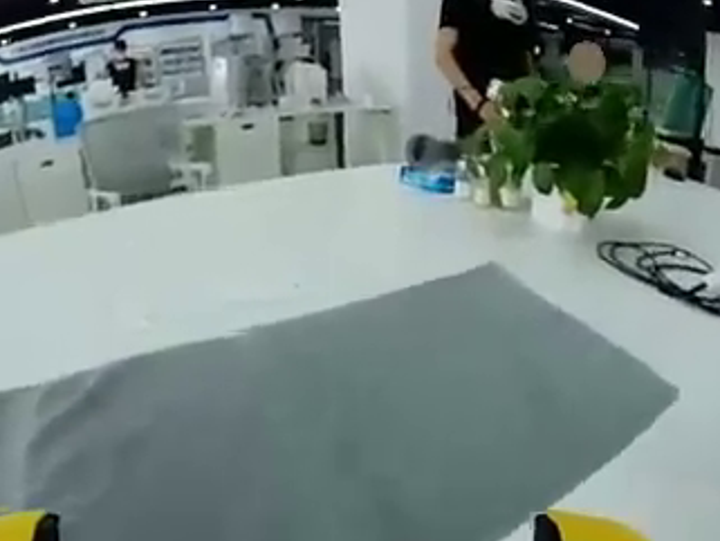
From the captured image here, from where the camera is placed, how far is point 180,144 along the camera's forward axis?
2.452m

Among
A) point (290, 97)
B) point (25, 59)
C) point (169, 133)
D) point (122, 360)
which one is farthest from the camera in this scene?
point (25, 59)

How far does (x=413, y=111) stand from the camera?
10.547ft

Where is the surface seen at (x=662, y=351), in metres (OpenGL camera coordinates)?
(0.374, -0.090, -0.491)

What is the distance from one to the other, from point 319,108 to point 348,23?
1352 millimetres

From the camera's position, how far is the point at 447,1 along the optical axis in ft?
5.206

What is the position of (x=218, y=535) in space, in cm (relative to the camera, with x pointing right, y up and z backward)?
(-9.5, -18.2, -28.1)

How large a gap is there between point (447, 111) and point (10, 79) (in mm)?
4811

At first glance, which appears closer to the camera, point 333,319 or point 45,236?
point 333,319

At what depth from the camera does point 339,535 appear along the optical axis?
0.287m

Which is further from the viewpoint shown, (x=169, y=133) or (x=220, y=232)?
(x=169, y=133)

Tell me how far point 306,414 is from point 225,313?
215 millimetres

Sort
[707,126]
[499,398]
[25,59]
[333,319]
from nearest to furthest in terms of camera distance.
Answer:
[499,398]
[333,319]
[707,126]
[25,59]

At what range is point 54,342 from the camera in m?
0.492

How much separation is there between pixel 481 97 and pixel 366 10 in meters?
2.386

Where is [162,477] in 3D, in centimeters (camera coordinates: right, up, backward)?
(-15.4, -16.1, -32.6)

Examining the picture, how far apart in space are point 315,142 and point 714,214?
3.921 meters

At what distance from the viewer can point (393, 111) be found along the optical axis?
10.950ft

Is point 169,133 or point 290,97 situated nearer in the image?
point 169,133

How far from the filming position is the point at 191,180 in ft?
7.825

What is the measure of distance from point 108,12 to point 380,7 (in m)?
4.137

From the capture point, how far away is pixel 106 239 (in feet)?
2.703

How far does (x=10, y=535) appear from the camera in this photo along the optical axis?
0.071 m
